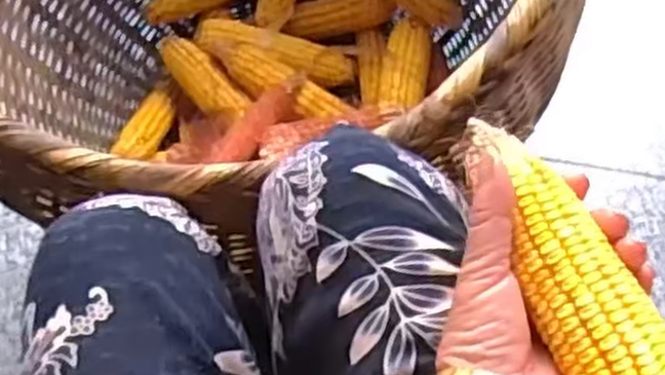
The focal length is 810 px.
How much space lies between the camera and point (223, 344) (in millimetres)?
448

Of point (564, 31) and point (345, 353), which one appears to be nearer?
point (345, 353)

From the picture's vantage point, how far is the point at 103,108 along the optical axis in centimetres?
85.1

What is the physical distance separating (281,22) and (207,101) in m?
0.118

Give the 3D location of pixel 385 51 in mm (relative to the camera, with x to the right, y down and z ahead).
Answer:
(56, -141, 844)

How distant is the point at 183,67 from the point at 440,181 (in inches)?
17.72

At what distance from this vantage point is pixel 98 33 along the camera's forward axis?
0.859 metres

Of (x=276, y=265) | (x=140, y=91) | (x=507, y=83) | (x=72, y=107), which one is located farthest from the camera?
(x=140, y=91)

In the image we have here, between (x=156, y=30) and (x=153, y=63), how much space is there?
0.036m

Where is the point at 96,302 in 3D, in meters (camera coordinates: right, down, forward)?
(-0.115, 0.056, 0.419)

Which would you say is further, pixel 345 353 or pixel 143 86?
pixel 143 86

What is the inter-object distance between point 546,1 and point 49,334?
0.357 meters

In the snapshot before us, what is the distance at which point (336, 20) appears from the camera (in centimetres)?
89.5

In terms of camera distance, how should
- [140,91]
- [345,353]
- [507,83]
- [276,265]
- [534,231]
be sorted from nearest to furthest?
[534,231] < [345,353] < [276,265] < [507,83] < [140,91]

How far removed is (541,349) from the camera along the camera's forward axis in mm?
347

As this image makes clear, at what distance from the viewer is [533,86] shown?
55.1cm

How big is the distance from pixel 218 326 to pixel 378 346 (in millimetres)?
106

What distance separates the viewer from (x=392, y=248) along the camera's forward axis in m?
0.393

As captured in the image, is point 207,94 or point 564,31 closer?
point 564,31

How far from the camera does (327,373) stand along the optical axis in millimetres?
402

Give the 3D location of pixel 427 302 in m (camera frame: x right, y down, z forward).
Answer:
(0.045, 0.054, 0.379)

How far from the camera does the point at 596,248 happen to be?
13.35 inches

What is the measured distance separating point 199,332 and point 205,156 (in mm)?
354
